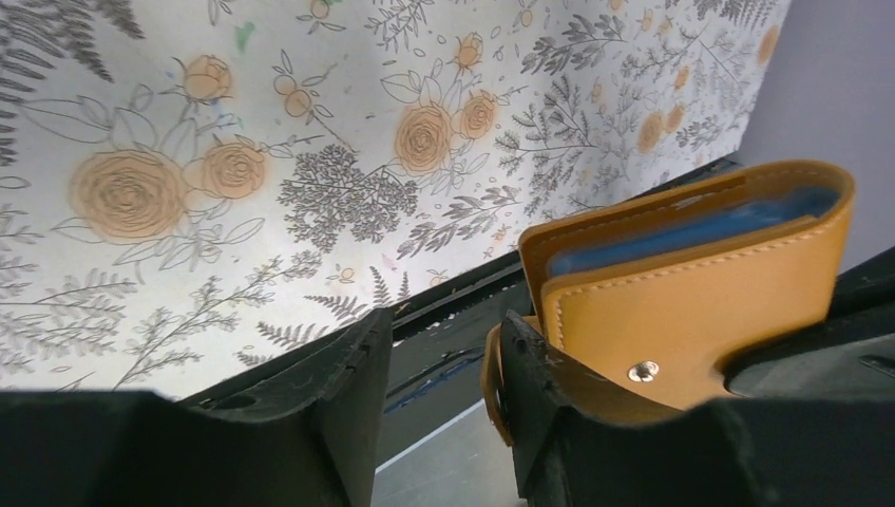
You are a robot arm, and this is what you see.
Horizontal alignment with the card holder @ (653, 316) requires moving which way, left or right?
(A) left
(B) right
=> (B)
